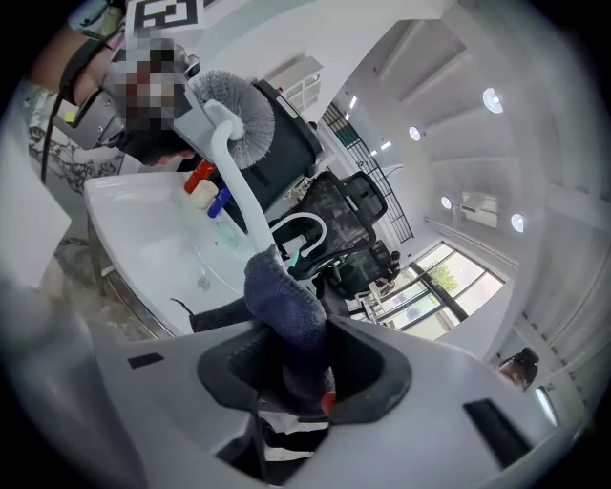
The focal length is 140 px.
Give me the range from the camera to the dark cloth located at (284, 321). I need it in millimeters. about 84 millimeters
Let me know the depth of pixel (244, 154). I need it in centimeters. about 12.4 centimeters
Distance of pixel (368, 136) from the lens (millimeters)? about 4215 millimeters
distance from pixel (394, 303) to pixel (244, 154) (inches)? about 235.4 inches
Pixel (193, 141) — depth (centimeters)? about 9.8 centimeters
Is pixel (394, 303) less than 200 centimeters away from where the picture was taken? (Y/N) N
